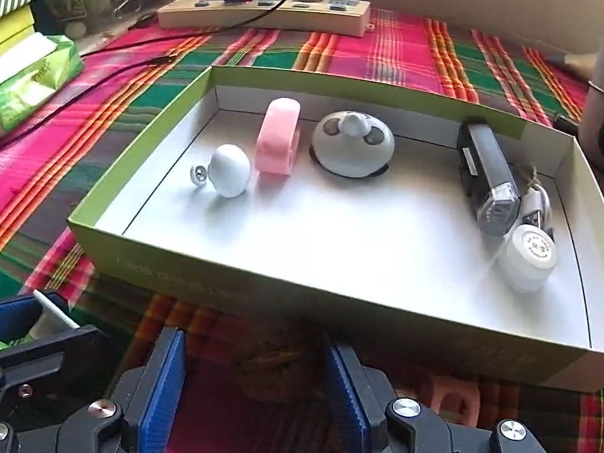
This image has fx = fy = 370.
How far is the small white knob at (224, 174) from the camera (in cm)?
18.5
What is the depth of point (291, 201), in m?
0.185
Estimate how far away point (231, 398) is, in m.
0.128
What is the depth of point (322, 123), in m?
0.196
